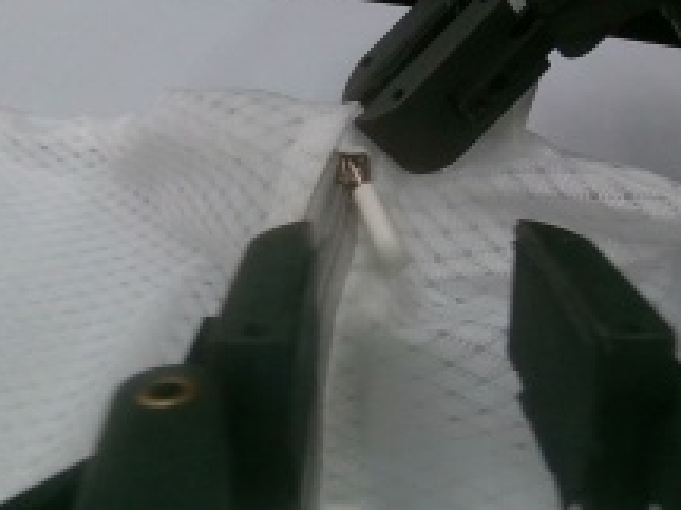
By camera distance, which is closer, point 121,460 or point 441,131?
point 121,460

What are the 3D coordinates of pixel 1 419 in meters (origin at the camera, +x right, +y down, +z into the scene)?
(-0.089, 0.043, 0.181)

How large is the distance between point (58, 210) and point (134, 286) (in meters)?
0.050

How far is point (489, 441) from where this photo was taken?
0.572ft

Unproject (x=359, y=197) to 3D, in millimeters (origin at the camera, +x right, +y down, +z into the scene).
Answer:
(4, -11, 137)

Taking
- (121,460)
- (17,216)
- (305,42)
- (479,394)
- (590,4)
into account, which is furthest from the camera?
(305,42)

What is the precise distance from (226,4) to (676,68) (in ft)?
0.735

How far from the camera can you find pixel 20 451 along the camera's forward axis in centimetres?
17.5

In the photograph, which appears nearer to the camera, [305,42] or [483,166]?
[483,166]

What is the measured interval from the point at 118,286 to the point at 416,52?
120mm

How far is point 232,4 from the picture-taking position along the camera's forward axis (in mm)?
356

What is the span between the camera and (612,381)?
0.070 m

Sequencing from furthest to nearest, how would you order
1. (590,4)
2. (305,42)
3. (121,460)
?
(305,42) > (590,4) > (121,460)

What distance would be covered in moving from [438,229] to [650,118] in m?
0.168

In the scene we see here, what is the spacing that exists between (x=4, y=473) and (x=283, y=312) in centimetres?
12.7

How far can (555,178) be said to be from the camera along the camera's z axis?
0.517 feet

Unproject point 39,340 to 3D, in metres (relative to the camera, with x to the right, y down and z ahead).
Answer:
(-0.087, 0.025, 0.199)

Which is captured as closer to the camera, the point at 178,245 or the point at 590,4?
the point at 590,4

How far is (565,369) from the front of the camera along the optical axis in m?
0.077

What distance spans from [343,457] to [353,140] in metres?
0.079

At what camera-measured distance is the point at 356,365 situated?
7.43 inches

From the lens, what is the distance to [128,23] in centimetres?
33.9

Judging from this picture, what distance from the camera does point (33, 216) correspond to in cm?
23.6
